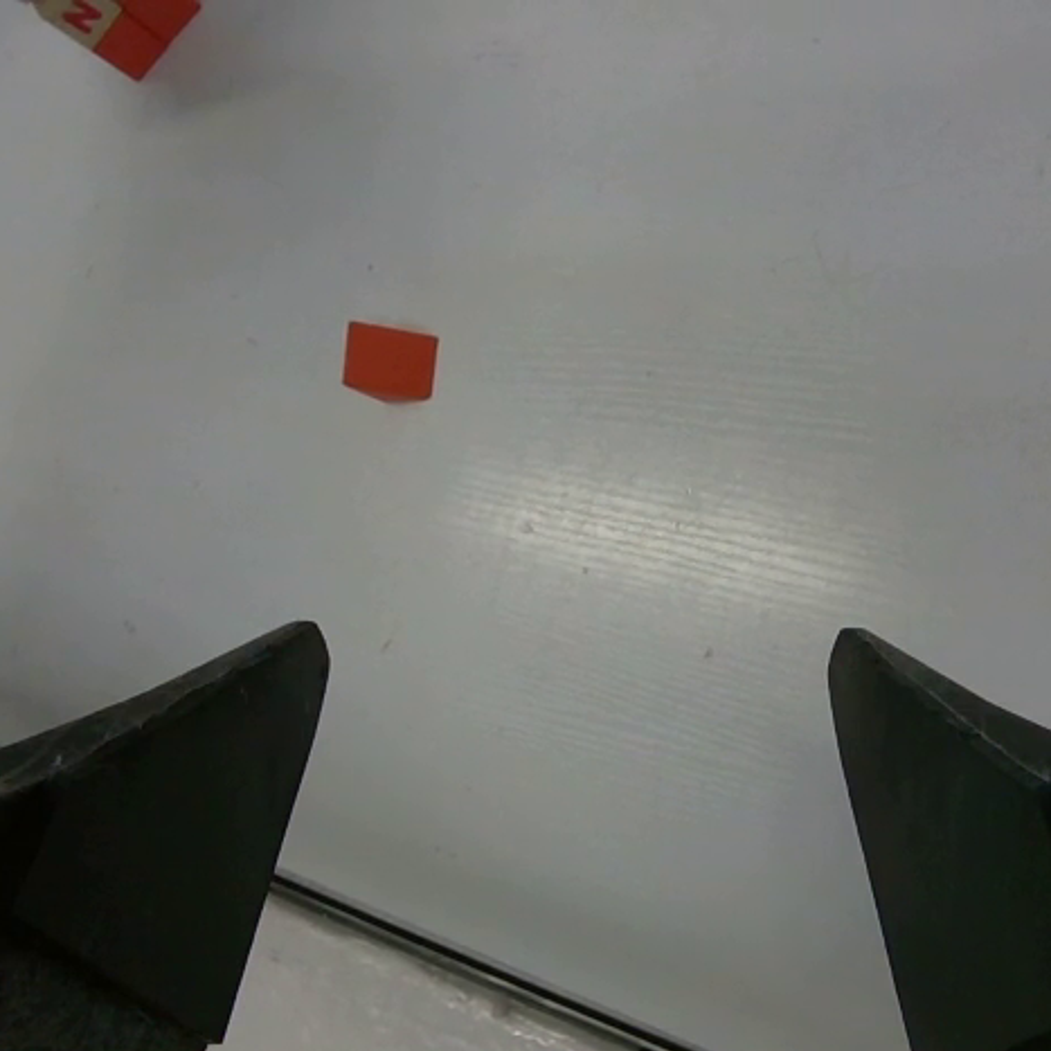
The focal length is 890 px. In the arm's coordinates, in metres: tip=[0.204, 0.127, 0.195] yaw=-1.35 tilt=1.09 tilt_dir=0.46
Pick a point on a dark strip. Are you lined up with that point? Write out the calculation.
Dark strip: at (496, 971)
Going straight down, the gripper lands at: (811, 665)
Offset right in the picture ≈ -0.128 m
Offset up in the picture ≈ -0.118 m
Picture right, in the arm's axes = (cos(yaw), sin(yaw)) = (cos(-1.35), sin(-1.35)) = (0.219, -0.976)
Picture up, in the arm's axes = (-sin(yaw), cos(yaw)) = (0.976, 0.219)
Move = offset right × picture right + offset up × picture up = -0.128 × (0.219, -0.976) + (-0.118) × (0.976, 0.219) = (-0.143, 0.099) m
Target = tip + move = (0.204, 0.127) + (-0.143, 0.099) = (0.061, 0.226) m
Length of the move = √((-0.143)² + 0.099²) = 0.174 m
Lined up (within 0.02 m)? 0.174 ≥ 0.02, so no
